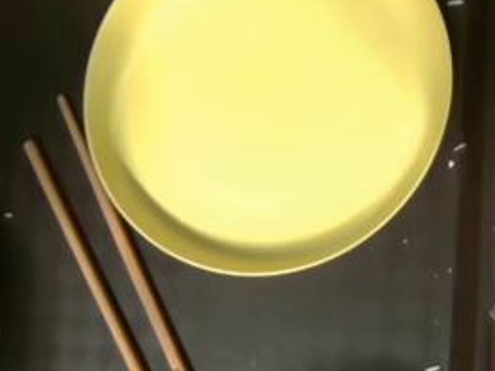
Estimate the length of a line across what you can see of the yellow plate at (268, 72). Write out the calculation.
Real size ≈ 18.5 cm
Edges: (85, 96), (448, 96)
Size in pixels = 448 − 85 = 363 px
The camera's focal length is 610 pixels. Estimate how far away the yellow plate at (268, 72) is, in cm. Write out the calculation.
Distance from the camera = focal length × real size / size in pixels = 610 × 18.5 / 363 = 31.1 cm
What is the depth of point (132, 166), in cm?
33.3
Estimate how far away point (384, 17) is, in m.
0.301
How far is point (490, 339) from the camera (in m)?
0.286
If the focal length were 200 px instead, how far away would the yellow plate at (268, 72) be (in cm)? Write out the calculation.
Distance from the camera = focal length × real size / size in pixels = 200 × 18.5 / 363 = 10.2 cm
